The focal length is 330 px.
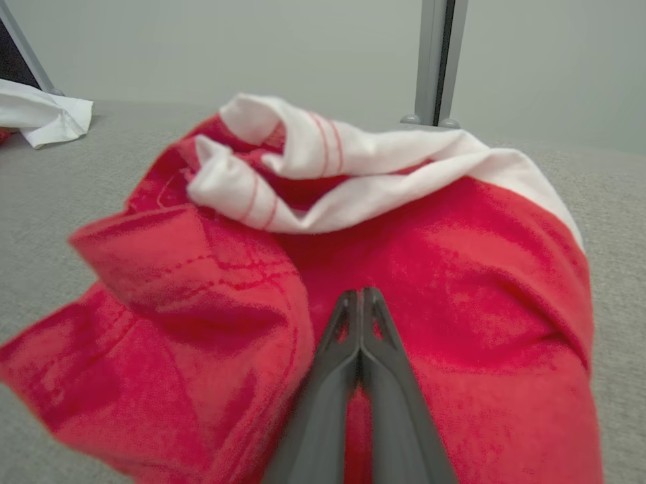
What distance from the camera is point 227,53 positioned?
0.714m

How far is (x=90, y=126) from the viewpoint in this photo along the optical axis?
1.160 ft

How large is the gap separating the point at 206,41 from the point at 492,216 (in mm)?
779

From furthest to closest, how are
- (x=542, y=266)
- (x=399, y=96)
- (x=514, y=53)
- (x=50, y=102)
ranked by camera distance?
(x=399, y=96), (x=514, y=53), (x=50, y=102), (x=542, y=266)

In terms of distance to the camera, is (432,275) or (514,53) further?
(514,53)

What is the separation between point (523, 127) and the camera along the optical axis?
572mm

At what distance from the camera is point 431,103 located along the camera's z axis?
620 millimetres

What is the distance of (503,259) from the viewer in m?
0.096

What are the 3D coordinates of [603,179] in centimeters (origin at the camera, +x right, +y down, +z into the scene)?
(19.3, -4.4, 21.4)

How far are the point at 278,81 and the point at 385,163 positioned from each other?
0.685 m

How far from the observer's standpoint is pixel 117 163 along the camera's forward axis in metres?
0.276

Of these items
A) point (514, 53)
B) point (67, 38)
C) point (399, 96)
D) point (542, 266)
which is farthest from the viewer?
point (67, 38)

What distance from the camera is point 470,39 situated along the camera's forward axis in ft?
1.733

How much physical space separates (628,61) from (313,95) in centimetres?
52.1

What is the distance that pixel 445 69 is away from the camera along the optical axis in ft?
1.892

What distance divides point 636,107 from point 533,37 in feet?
0.649

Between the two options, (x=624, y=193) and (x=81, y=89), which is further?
(x=81, y=89)

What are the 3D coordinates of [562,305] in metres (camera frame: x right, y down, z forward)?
(0.069, 0.018, 0.089)

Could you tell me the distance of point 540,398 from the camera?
0.257 feet

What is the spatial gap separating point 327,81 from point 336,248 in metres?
0.630

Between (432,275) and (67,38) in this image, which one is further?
(67,38)

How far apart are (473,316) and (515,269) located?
1.9cm

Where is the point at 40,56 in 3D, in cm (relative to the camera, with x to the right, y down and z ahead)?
(-73.5, -48.4, 93.3)
